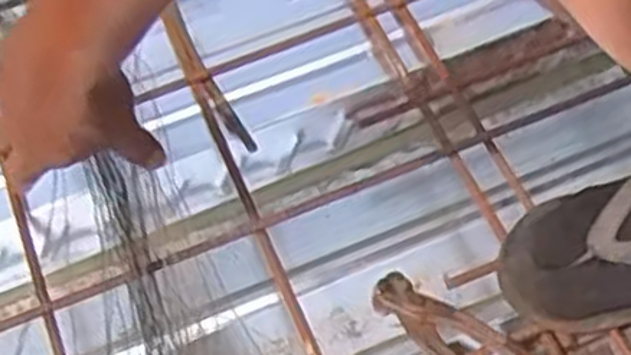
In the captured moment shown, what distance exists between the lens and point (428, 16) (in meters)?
0.772

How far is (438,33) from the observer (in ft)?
2.515

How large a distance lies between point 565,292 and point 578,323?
0.068ft

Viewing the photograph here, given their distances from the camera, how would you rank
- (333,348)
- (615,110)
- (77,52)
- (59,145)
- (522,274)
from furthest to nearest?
(615,110), (333,348), (522,274), (59,145), (77,52)

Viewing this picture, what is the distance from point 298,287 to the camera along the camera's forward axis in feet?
2.274

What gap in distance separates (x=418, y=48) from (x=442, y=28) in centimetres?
2.6

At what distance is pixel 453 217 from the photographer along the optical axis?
27.85 inches

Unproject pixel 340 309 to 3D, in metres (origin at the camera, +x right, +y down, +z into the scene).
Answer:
(0.018, 0.092, 0.678)

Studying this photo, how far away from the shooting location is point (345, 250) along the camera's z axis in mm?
705

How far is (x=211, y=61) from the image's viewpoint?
780mm

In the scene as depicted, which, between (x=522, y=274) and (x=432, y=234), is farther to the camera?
(x=432, y=234)

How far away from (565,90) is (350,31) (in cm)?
17.6

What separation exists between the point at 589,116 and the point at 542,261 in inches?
7.48

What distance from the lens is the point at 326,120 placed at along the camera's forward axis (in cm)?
75.3

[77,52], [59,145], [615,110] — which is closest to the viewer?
[77,52]

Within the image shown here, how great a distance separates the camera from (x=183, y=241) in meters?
0.729

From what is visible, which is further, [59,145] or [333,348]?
[333,348]

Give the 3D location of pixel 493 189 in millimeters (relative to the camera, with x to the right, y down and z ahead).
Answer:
(133, 9, 725)

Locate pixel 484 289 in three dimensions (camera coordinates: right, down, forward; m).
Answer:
(0.118, 0.077, 0.671)

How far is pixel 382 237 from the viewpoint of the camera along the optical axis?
2.322 ft

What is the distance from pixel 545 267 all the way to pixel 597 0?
29.5 cm

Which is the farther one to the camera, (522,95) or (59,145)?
(522,95)

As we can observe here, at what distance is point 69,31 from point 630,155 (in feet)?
1.456
